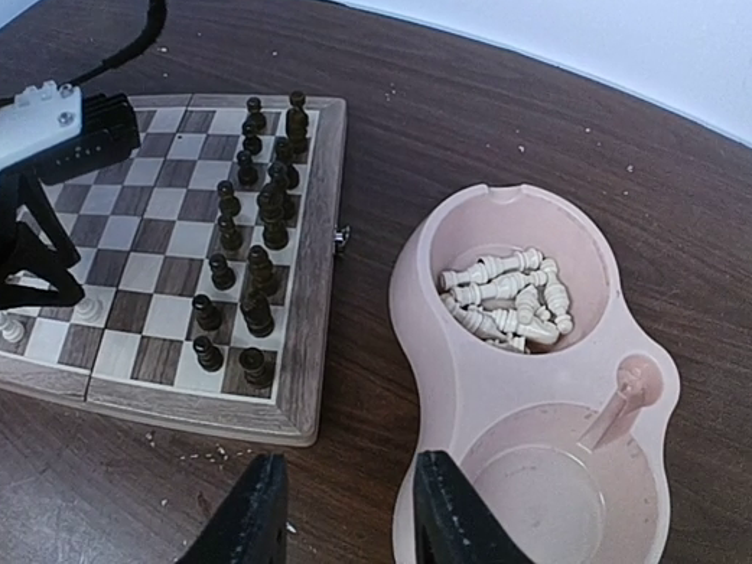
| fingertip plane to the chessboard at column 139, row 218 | 0.253 meters. |
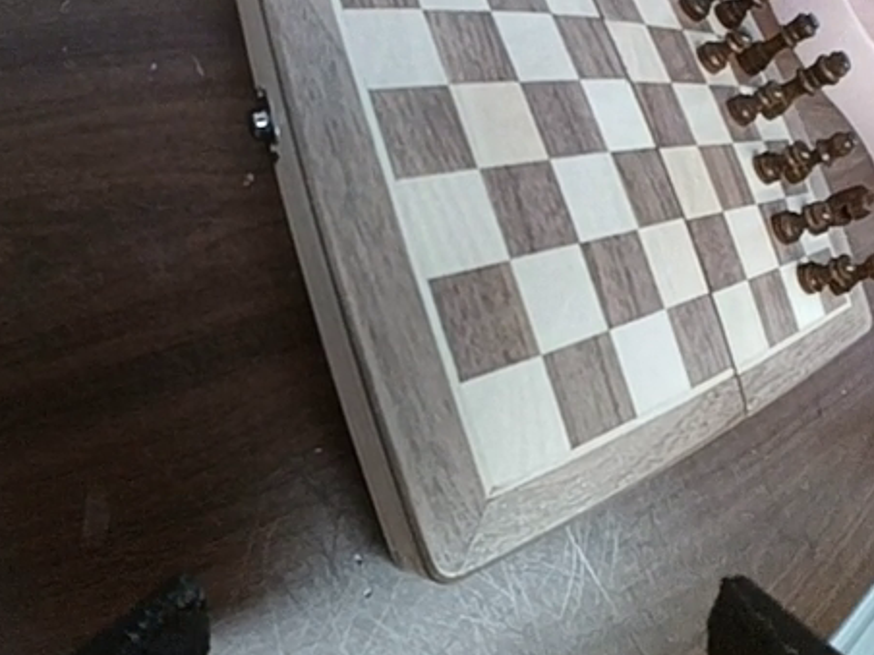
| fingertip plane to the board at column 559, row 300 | 0.122 meters. |
